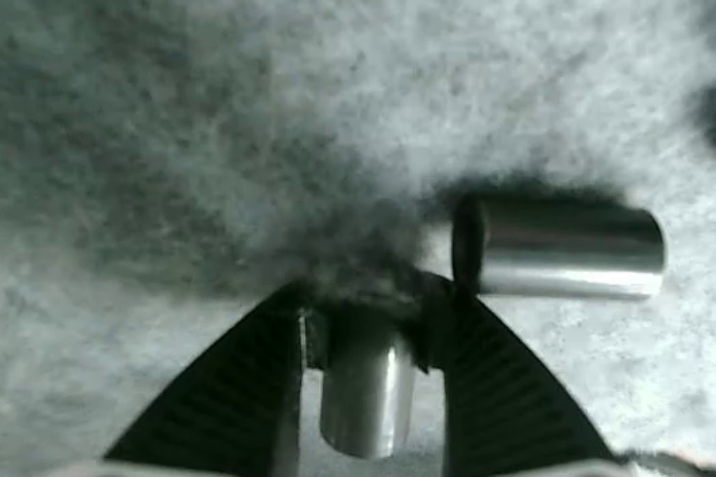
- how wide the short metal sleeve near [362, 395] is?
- That'd be about 1.7 centimeters.
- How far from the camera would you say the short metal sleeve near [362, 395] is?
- 11.0 centimeters from the camera.
